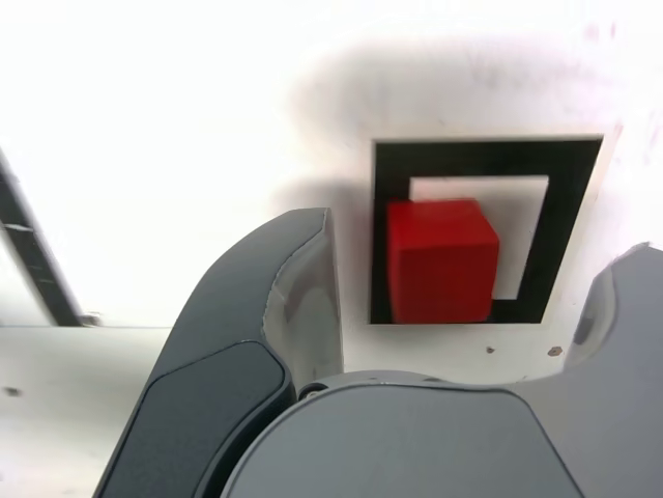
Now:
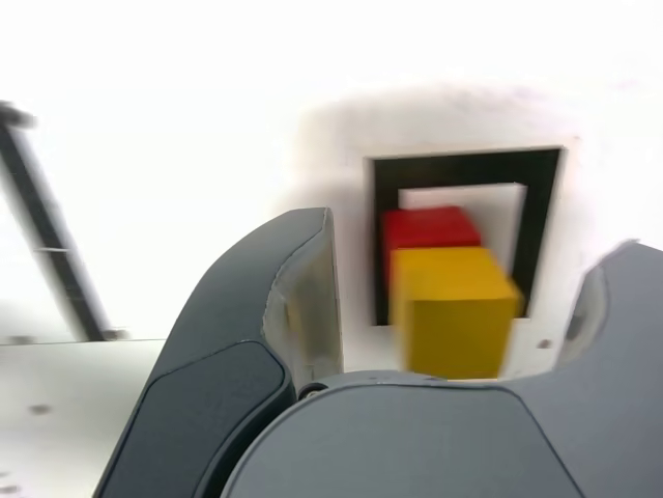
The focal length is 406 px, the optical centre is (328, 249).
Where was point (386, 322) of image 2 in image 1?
[388, 321]
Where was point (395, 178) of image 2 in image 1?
[405, 166]
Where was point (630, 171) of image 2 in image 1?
out of view
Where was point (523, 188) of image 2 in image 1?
[550, 181]
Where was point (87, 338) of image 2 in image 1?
[56, 323]
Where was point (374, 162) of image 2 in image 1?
[381, 146]
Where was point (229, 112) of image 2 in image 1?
[214, 78]
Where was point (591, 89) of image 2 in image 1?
[646, 69]
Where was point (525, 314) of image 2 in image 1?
[539, 320]
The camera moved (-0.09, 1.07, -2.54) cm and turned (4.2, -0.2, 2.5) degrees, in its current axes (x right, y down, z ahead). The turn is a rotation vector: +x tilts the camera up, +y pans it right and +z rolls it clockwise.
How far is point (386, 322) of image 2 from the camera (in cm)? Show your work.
Match in image 1: (388, 321)
Lens distortion: small
Without the rotation = (388, 321) rotated by (-4.2, 0.2, -2.5) degrees = (394, 349)
Parallax in y = 349 - 322 = 27 px
Pixels from centre = 349 - 249 = 100 px
Depth = (focal length * move down - pixels from centre * move ahead) / parallax = (406 * 1.07 - 100 * (-2.54)) / 27 = (434.42 - (-254)) / 27 = 688.42 / 27 = 25.5 cm
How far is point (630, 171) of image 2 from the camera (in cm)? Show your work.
Match in image 1: out of view, so can't triangulate
Estimated depth ≈ 20.3 cm
